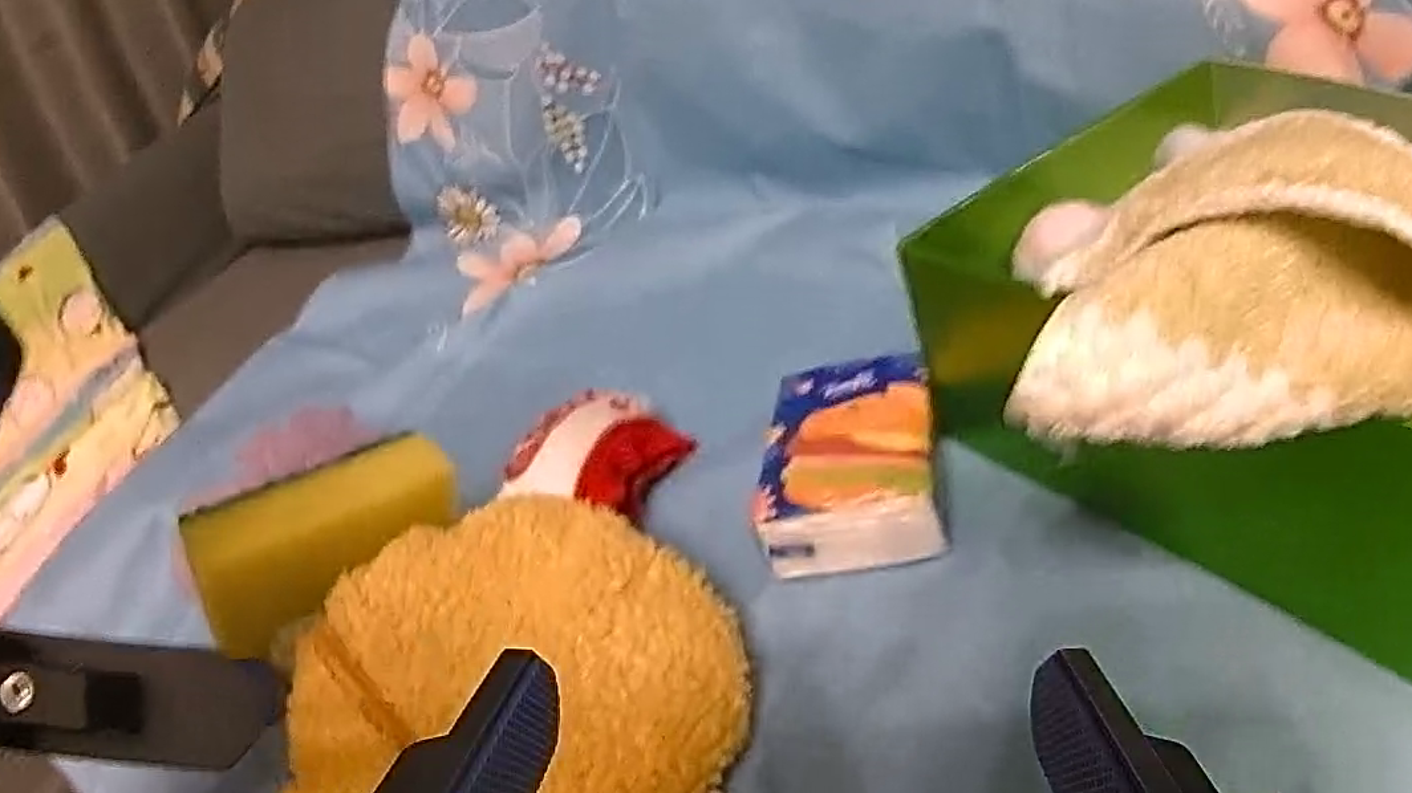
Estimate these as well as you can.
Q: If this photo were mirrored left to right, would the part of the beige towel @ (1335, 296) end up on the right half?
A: no
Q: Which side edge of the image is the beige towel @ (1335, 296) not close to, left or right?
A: left
